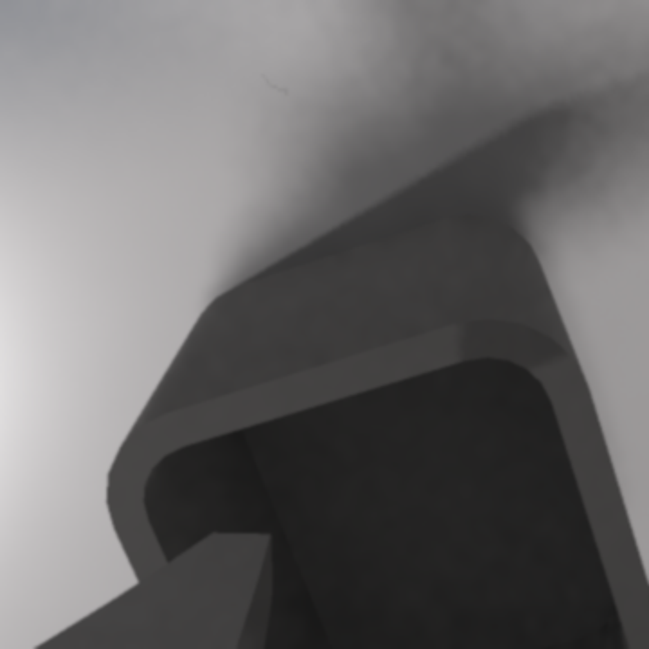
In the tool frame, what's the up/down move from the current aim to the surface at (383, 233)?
up by 20 mm
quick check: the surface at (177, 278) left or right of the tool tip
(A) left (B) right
A
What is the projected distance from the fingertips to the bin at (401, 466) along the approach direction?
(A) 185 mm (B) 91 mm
B
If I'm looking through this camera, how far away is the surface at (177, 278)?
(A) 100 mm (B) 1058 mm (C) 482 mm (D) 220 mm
D
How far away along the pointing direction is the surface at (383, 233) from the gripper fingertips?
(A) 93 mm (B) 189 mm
A
